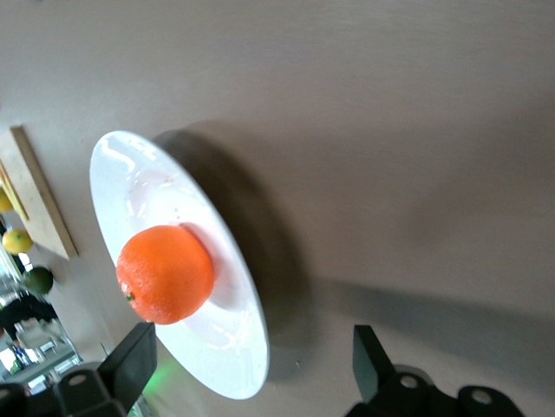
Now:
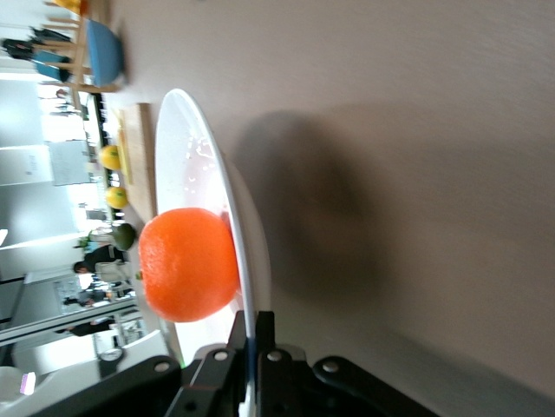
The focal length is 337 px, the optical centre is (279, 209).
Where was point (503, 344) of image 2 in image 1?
[336, 190]
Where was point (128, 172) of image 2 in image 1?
[21, 207]
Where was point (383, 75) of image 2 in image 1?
[206, 20]
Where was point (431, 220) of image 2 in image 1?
[270, 121]
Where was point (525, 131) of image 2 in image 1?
[297, 29]
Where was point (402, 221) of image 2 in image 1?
[254, 132]
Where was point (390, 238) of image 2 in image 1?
[251, 150]
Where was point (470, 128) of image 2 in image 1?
[269, 39]
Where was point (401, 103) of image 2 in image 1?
[225, 38]
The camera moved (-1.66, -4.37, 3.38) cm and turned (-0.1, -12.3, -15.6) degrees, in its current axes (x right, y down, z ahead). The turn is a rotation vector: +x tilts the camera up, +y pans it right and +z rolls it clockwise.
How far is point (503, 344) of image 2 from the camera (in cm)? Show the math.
In image 1: (336, 190)
Lens distortion: small
Corrected for the turn = (336, 190) rotated by (0.1, 12.3, 15.6) degrees = (417, 215)
Shift in y = 215 - 344 = -129 px
Pixels from centre = 215 - 209 = 6 px
Depth = (focal length * move down - pixels from centre * move ahead) / shift = (337 * (-4.37) - 6 * 3.38) / (-129) = (-1472.69 - 20.28) / (-129) = -1492.97 / (-129) = 11.6 cm
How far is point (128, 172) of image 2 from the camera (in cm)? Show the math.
In image 1: (21, 207)
Lens distortion: small
Corrected for the turn = (21, 207) rotated by (0.1, 12.3, 15.6) degrees = (129, 155)
Shift in y = 155 - 172 = -17 px
Pixels from centre = 155 - 209 = -54 px
Depth = (focal length * move down - pixels from centre * move ahead) / shift = (337 * (-4.37) - (-54) * 3.38) / (-17) = (-1472.69 - (-182.52)) / (-17) = -1290.17 / (-17) = 75.9 cm
